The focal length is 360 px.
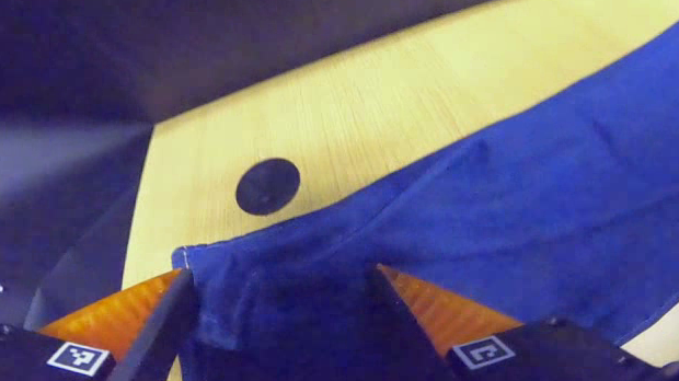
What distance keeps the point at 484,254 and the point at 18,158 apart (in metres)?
0.492

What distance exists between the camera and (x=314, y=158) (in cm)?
29.1

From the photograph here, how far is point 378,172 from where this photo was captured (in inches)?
10.41

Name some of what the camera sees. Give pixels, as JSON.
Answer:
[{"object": "light wooden table", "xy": [388, 91]}]

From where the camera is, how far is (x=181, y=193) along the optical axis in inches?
12.48

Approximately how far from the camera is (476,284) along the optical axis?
191 millimetres

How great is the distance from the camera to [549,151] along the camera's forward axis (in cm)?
21.6

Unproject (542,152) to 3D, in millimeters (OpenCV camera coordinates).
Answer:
(144, -21, 217)

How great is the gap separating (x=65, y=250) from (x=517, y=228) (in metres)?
0.532

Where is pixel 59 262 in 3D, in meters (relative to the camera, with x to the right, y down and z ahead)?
(-0.384, 0.145, 0.379)

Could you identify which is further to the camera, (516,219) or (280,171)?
(280,171)

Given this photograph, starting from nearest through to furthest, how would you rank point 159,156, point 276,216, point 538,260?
point 538,260, point 276,216, point 159,156

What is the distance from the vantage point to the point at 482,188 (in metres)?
0.221

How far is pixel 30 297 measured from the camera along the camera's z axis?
0.334m

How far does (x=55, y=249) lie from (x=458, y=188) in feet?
1.655

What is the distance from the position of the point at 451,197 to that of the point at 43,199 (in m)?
0.475

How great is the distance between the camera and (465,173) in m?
0.229

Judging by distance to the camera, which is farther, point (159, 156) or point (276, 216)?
point (159, 156)
